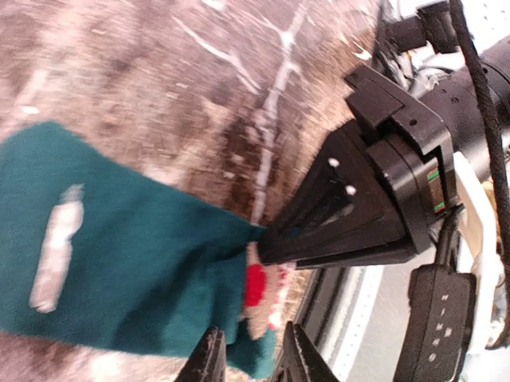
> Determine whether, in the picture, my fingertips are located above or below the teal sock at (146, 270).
below
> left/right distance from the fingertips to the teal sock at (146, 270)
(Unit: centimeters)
left by 4.8 centimeters
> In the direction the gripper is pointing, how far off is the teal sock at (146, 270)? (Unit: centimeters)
2.9 centimeters
